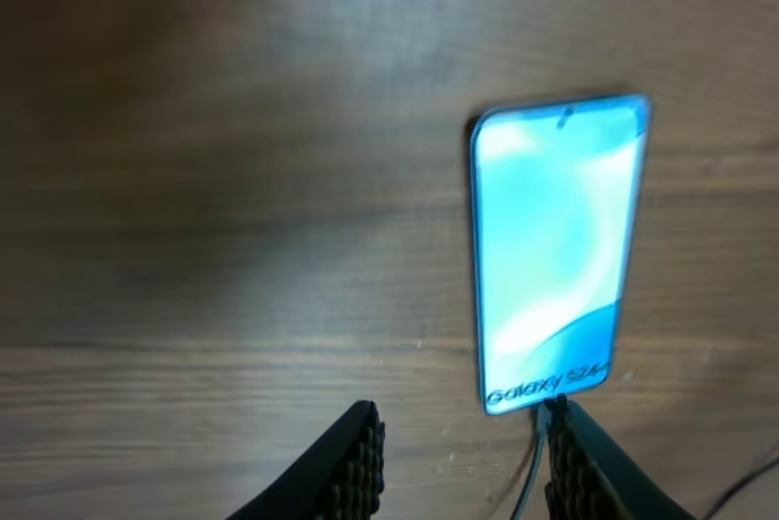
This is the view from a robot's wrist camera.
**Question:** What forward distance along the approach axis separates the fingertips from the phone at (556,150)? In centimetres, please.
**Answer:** 11.2 cm

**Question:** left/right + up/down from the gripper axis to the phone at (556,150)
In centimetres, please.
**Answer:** 4.1 cm to the right and 3.0 cm up

